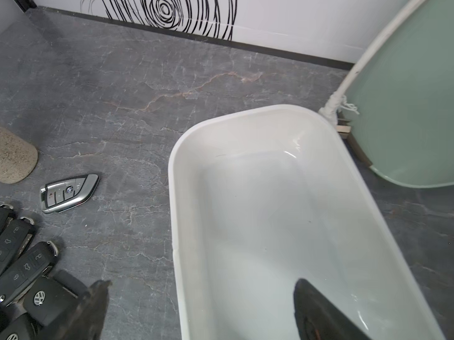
<question>Annotating this image, I draw a line starting at the black key at x=14, y=283 and ending at the gripper. Does it head left or right?</question>
<answer>right</answer>
<question>Could a small leftward step, from the camera's view, help line the gripper up with the black key at x=14, y=283?</question>
<answer>yes</answer>
